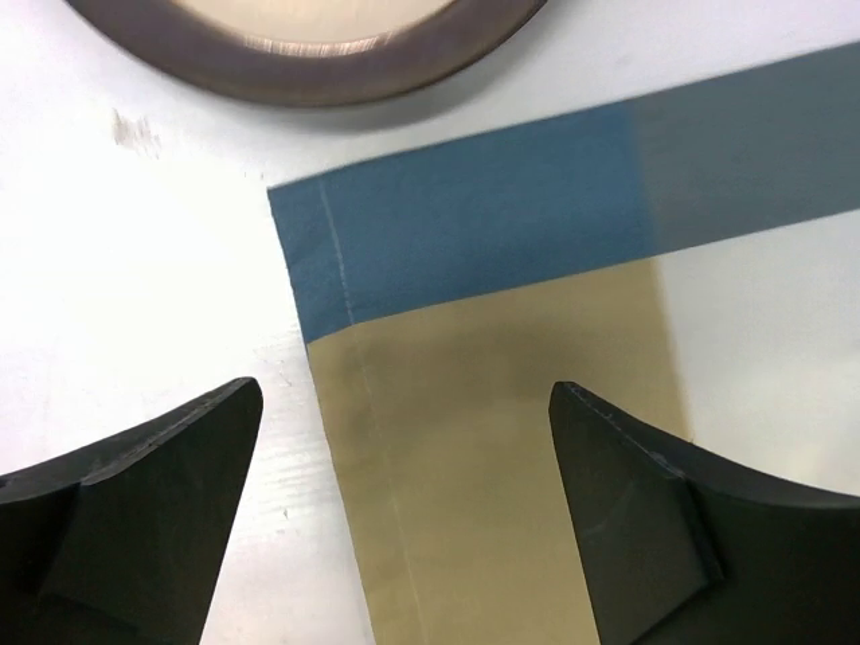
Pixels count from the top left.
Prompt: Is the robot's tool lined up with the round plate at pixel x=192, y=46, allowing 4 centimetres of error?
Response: No.

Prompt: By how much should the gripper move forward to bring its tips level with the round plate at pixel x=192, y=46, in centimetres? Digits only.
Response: 13.6

